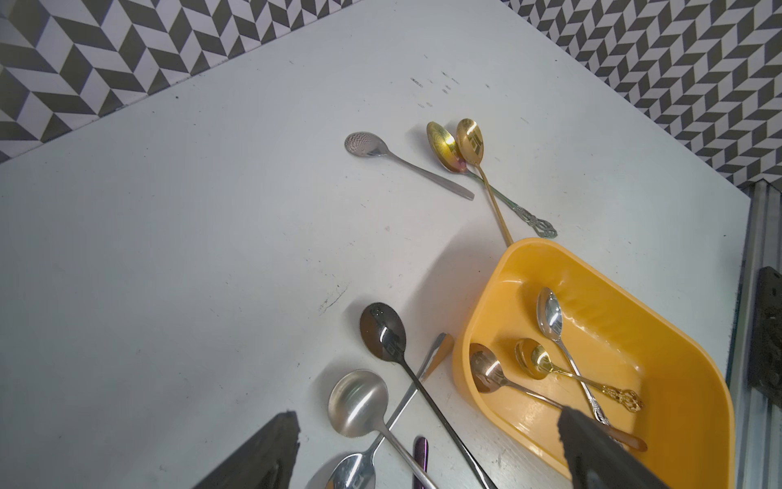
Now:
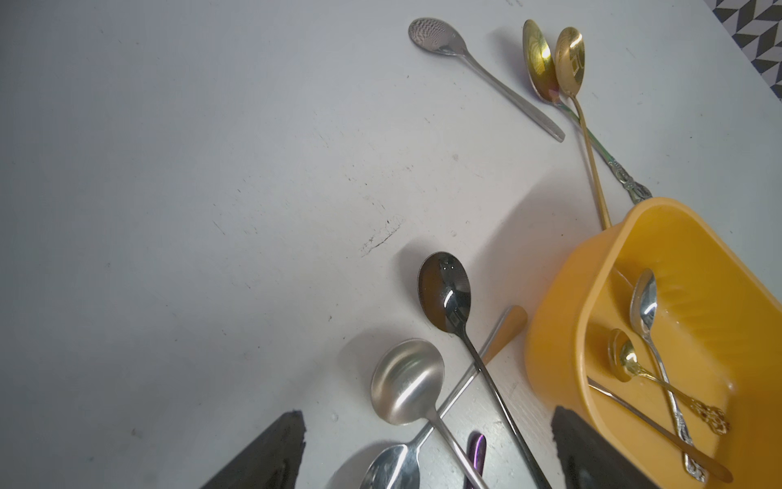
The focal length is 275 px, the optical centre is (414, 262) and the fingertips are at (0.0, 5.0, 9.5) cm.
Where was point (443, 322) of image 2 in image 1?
[381, 354]
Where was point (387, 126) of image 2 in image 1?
[333, 216]
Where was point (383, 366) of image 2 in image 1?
[335, 393]
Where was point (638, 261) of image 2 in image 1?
[537, 283]
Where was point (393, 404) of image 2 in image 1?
[345, 421]
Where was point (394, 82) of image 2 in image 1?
[335, 183]
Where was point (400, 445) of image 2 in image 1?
[357, 454]
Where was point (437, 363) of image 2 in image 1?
[377, 385]
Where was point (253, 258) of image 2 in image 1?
[238, 330]
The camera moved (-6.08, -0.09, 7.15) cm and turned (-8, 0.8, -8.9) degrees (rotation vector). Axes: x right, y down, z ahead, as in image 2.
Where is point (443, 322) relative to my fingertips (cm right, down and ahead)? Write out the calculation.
Same point in image 1: (381, 354)
Lens distortion: small
With the camera's turn undone = (381, 354) rotated by (8, -0.8, 8.9) degrees = (368, 307)
Disparity in x = 368 - 443 = -75 px
Pixels from centre = 368 - 414 = -46 px
Depth = (focal length × move right - pixels from centre × move ahead) / disparity = (275 × (-6.08) - (-46) × 7.15) / (-75) = (-1672 - (-328.9)) / (-75) = -1343.1 / (-75) = 17.9 cm
Right of the camera ≈ 1.8 cm
Down from the camera ≈ 3.7 cm
From the fingertips = (right, down, depth) - fingertips = (1.8, 3.7, 17.9) - (0.0, 5.0, 9.5) = (1.8, -1.3, 8.4) cm
Between the fingers? no
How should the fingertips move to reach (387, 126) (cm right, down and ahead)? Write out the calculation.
Same point in image 1: (333, 216)
Lens distortion: small
With the camera's turn undone = (333, 216) rotated by (8, -0.8, 8.9) degrees = (337, 162)
Disparity in x = 337 - 387 = -50 px
Pixels from centre = 337 - 414 = -77 px
Depth = (focal length × move right - pixels from centre × move ahead) / disparity = (275 × (-6.08) - (-77) × 7.15) / (-50) = (-1672 - (-550.55)) / (-50) = -1121.45 / (-50) = 22.4 cm
Right of the camera ≈ -2.2 cm
Down from the camera ≈ -10.4 cm
From the fingertips = (right, down, depth) - fingertips = (-2.2, -10.4, 22.4) - (0.0, 5.0, 9.5) = (-2.2, -15.4, 12.9) cm
Between the fingers? no
